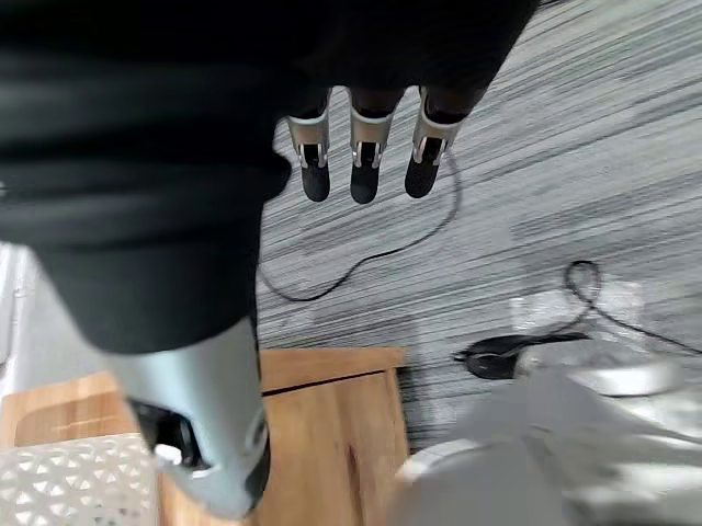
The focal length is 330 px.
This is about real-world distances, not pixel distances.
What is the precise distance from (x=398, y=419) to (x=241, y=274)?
59.9 cm

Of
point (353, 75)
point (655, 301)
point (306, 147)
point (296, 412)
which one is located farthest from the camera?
point (655, 301)

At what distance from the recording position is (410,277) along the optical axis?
0.706 metres

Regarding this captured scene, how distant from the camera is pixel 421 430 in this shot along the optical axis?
0.657 meters

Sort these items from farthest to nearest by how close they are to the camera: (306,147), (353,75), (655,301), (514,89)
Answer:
(514,89)
(655,301)
(306,147)
(353,75)

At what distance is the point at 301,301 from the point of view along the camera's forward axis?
2.706 feet

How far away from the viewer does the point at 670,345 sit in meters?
0.510

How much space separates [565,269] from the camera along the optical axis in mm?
584

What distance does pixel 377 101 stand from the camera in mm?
112

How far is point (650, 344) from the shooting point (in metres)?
0.523

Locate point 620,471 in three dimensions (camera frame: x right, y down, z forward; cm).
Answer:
(12.3, 8.7, 14.5)

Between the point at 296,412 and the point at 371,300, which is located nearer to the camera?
the point at 296,412

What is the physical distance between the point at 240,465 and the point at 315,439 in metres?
0.326

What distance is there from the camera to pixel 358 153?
153mm

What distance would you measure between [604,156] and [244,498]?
746 millimetres

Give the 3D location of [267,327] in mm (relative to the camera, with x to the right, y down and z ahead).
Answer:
(-196, 134, 865)

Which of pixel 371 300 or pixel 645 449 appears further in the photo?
pixel 371 300

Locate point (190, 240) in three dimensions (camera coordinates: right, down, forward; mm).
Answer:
(-23, -5, 51)

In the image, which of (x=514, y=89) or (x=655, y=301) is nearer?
(x=655, y=301)

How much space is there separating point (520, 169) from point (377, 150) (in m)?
0.608

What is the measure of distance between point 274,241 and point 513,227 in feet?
1.864

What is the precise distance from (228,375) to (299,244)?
0.795 metres

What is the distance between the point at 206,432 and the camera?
6.7 cm
